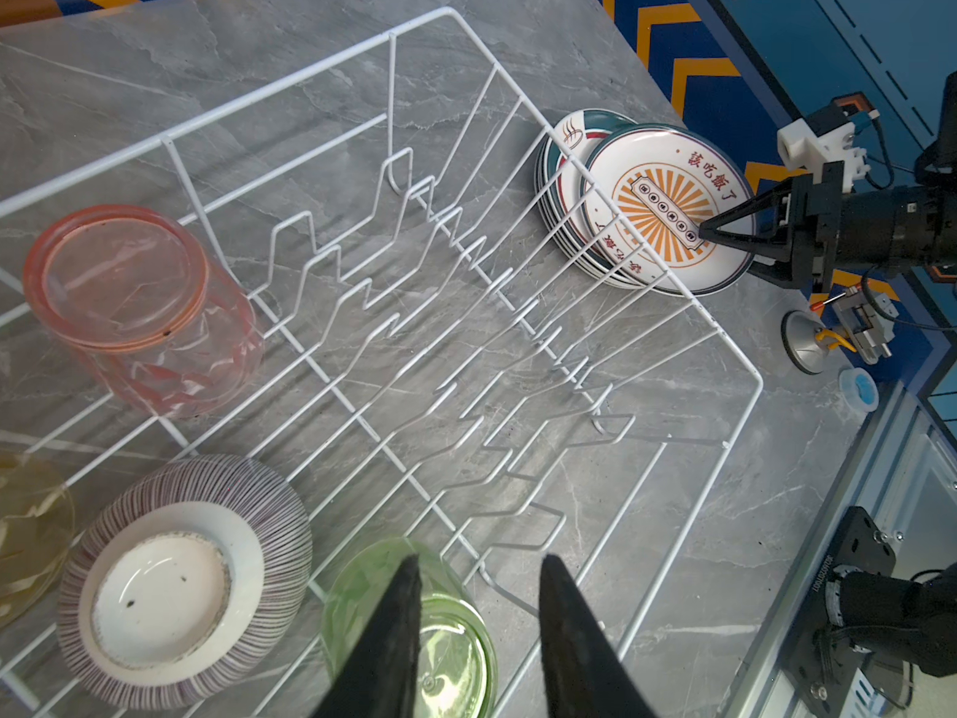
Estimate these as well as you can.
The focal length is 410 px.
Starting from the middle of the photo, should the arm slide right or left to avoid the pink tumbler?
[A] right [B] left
A
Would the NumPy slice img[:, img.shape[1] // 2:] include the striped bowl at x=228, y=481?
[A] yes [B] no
B
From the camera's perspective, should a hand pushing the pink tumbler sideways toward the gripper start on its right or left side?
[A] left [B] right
A
